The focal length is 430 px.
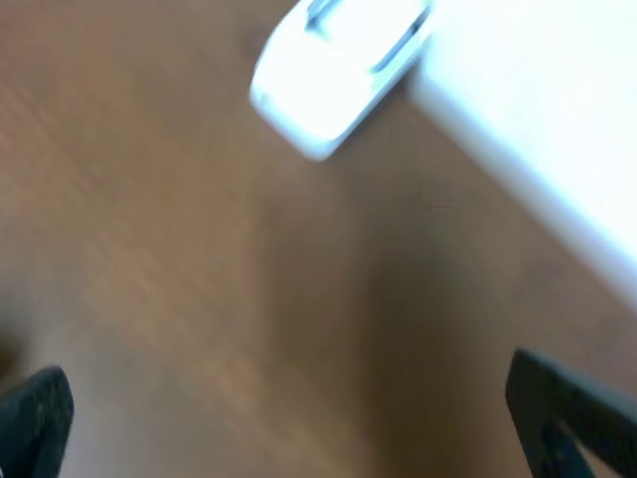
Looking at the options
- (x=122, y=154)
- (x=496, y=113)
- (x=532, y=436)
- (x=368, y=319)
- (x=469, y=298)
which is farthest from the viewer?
(x=496, y=113)

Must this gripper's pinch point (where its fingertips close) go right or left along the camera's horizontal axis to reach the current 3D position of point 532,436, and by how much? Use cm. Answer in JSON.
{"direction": "right", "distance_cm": 5.2}

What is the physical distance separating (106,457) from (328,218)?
0.220 m

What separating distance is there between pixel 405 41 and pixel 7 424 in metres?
0.324

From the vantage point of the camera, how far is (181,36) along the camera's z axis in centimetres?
33.7

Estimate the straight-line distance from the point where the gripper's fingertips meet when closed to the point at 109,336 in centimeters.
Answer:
20.9

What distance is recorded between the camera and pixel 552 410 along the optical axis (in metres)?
0.084

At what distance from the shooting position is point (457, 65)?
39.9 centimetres

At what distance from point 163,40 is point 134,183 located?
0.126 metres

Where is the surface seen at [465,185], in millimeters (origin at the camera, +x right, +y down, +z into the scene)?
(130, -48, 399)

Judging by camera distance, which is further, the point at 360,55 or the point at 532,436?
the point at 360,55

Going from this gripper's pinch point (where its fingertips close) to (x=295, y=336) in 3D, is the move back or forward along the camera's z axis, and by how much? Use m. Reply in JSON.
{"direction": "forward", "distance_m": 0.211}

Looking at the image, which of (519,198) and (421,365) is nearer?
(421,365)

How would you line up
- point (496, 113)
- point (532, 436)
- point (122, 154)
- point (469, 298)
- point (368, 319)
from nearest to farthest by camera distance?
point (532, 436), point (122, 154), point (368, 319), point (469, 298), point (496, 113)

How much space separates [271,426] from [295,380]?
3.4cm

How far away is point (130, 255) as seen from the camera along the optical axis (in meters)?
0.279

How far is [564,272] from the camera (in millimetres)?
413

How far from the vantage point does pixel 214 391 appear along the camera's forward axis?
10.86 inches

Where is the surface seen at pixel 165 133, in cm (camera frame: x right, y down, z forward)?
(-11.4, -7.9, 31.0)

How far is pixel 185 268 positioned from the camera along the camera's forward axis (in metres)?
0.290

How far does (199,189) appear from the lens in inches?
12.15

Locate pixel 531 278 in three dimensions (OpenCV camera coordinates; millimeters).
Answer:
(187, 35, 397)

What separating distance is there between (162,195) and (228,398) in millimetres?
146

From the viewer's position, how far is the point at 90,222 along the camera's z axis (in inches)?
10.81

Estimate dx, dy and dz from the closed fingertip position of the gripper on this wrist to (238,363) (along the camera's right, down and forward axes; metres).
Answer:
(-0.045, 0.049, 0.191)

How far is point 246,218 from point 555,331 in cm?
28.5
